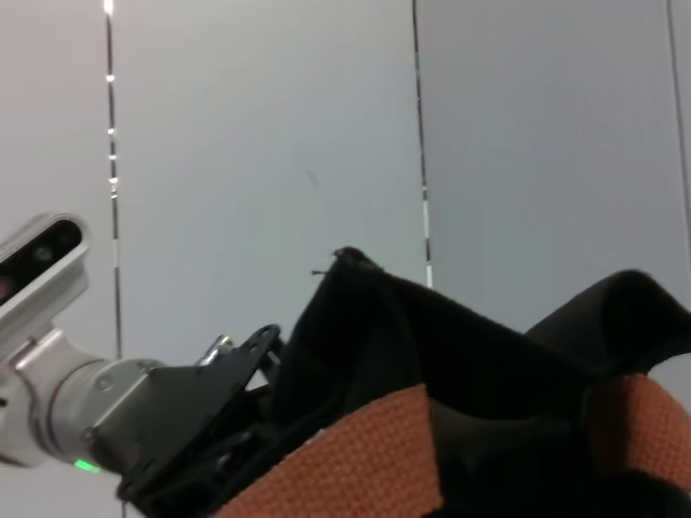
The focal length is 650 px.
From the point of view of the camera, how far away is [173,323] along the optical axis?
754 millimetres

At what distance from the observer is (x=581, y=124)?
2.195 feet

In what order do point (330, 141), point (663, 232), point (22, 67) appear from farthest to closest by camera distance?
point (330, 141)
point (22, 67)
point (663, 232)

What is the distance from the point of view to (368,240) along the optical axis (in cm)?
86.8

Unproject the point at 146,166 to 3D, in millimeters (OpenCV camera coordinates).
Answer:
(-235, -107, 748)

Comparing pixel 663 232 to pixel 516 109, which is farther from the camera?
pixel 516 109

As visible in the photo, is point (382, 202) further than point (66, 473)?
Yes

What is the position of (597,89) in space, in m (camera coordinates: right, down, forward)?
(0.243, -0.170, 0.654)

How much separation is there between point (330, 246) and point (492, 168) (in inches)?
8.86

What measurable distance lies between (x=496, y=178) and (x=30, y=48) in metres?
0.532

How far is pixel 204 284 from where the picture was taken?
0.772 meters

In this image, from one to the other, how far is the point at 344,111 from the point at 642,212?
0.405 meters

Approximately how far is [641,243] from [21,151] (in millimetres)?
628

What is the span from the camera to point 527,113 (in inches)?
28.82

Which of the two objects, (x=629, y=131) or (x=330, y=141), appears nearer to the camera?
(x=629, y=131)

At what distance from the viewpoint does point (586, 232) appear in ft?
2.177

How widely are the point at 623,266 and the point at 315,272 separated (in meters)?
0.361

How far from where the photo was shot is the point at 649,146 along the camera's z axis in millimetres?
606

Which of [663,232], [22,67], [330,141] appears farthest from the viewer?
[330,141]

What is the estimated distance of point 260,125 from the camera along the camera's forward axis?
2.662ft

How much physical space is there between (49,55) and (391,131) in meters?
0.423

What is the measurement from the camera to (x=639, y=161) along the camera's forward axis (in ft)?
2.013

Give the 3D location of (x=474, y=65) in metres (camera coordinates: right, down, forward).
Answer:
(0.149, -0.240, 0.806)
